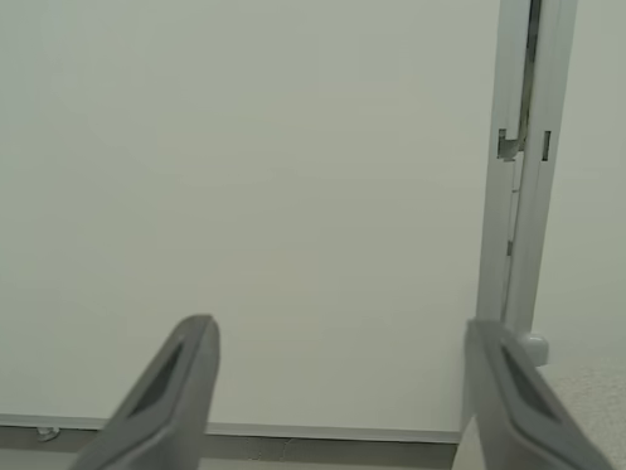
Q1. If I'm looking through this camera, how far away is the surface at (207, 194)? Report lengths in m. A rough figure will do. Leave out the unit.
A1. 0.80

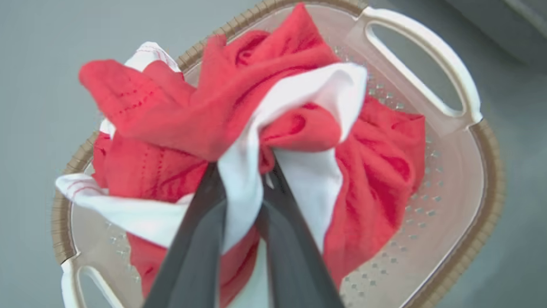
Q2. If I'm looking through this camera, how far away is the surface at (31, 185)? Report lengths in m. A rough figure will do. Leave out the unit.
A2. 0.36

